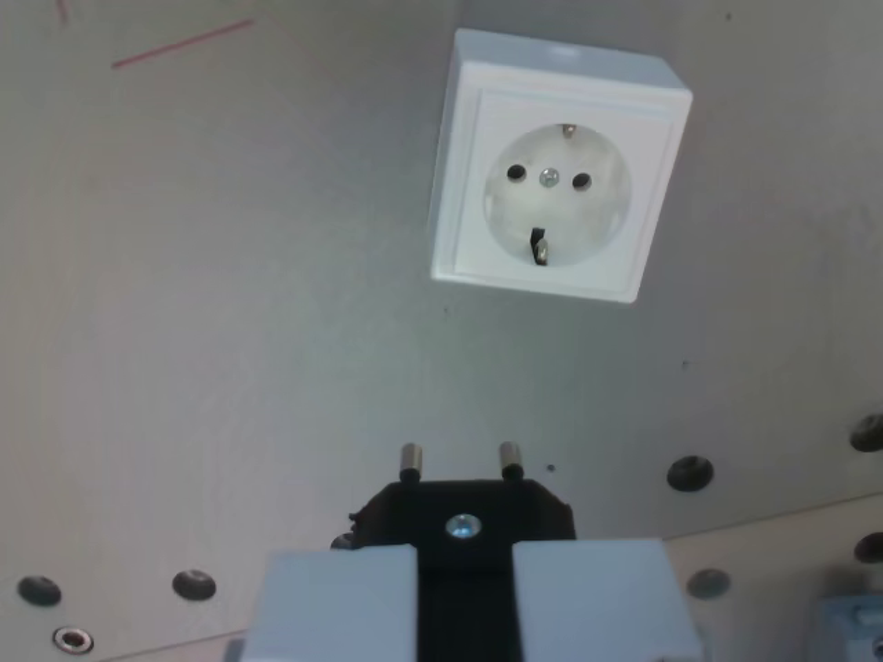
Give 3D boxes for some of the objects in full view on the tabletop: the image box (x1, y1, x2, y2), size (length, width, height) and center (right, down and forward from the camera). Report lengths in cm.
1. white power socket: [430, 29, 693, 302], [6.1, 6.0, 5.3], [2.9, -5.0, 24.6] cm

